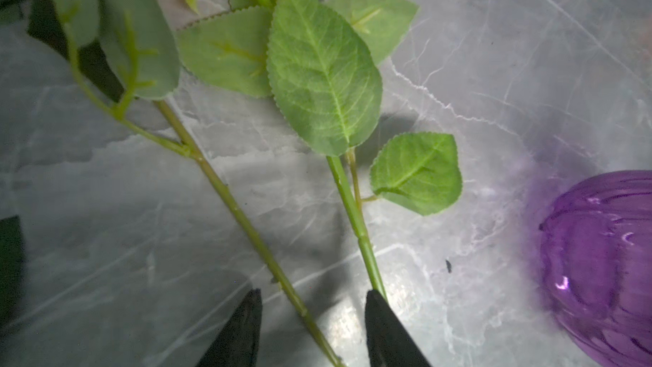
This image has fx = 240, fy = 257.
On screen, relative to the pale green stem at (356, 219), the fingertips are lower.
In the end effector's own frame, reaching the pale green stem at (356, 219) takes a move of 0.020 metres right, 0.019 metres up and 0.026 metres forward.
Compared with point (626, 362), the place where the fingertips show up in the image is higher.
